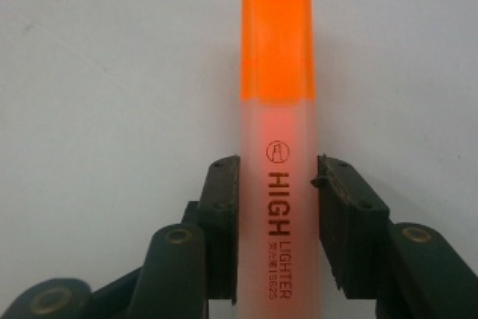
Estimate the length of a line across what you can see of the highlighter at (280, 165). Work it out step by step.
Physical size: about 2.1 cm
Endpoints: (241, 165), (315, 165)
Size in the image = 315 - 241 = 74 px
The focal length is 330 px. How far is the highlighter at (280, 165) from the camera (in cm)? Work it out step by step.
Distance from the camera = focal length * physical size / size in the image = 330 * 2.1 / 74 = 9.4 cm
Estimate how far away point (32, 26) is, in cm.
14.5
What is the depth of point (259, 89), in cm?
9.1
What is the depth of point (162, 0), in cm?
14.5
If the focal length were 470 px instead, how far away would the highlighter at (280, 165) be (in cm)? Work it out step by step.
Distance from the camera = focal length * physical size / size in the image = 470 * 2.1 / 74 = 13.3 cm
